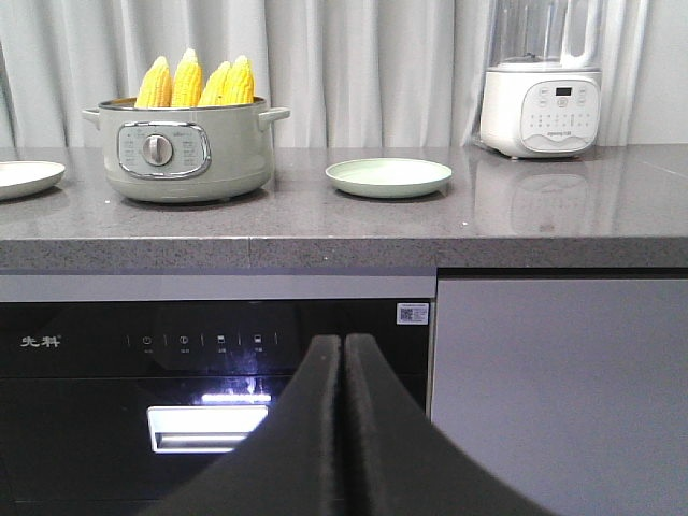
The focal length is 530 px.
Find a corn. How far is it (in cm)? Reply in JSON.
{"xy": [156, 86], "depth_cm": 83.7}
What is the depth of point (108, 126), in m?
0.729
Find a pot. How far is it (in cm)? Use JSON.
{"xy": [168, 155], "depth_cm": 69.8}
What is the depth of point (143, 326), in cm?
68.9
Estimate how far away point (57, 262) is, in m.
0.648
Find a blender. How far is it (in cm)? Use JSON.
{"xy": [541, 96], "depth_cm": 99.5}
